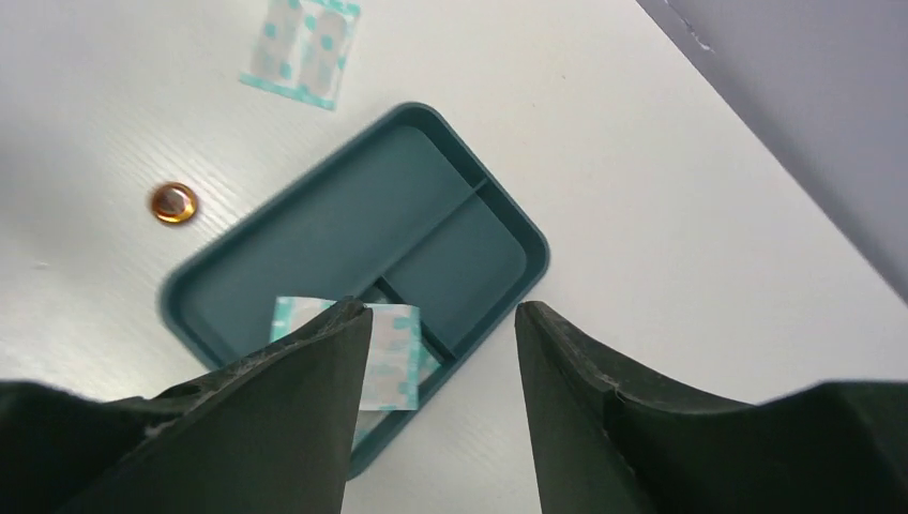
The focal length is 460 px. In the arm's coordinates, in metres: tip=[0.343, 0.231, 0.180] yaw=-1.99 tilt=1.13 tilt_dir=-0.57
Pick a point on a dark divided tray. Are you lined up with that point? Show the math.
Dark divided tray: at (398, 227)
Spot straight below the gripper: (374, 335)
Gap right in the picture ≈ 0.018 m
Gap up in the picture ≈ 0.077 m
Picture right, in the arm's axes = (cos(yaw), sin(yaw)) = (cos(-1.99), sin(-1.99)) = (-0.407, -0.913)
Picture up, in the arm's axes = (-sin(yaw), cos(yaw)) = (0.913, -0.407)
Move = gap right * picture right + gap up * picture up = 0.018 * (-0.407, -0.913) + 0.077 * (0.913, -0.407) = (0.063, -0.048) m
Goal = tip + move = (0.343, 0.231) + (0.063, -0.048) = (0.406, 0.183) m
Length of the move = sqrt(0.063^2 + (-0.048)^2) = 0.079 m
Lined up (within 0.02 m)? 0.079 >= 0.02, so no
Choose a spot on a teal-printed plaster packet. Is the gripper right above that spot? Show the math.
Teal-printed plaster packet: at (298, 63)
Spot straight below the gripper: (374, 335)
Gap right in the picture ≈ -0.059 m
Gap up in the picture ≈ 0.189 m
Picture right, in the arm's axes = (cos(yaw), sin(yaw)) = (cos(-1.99), sin(-1.99)) = (-0.407, -0.913)
Picture up, in the arm's axes = (-sin(yaw), cos(yaw)) = (0.913, -0.407)
Move = gap right * picture right + gap up * picture up = -0.059 * (-0.407, -0.913) + 0.189 * (0.913, -0.407) = (0.197, -0.023) m
Goal = tip + move = (0.343, 0.231) + (0.197, -0.023) = (0.540, 0.208) m
Length of the move = sqrt(0.197^2 + (-0.023)^2) = 0.198 m
Lined up (within 0.02 m)? 0.198 >= 0.02, so no
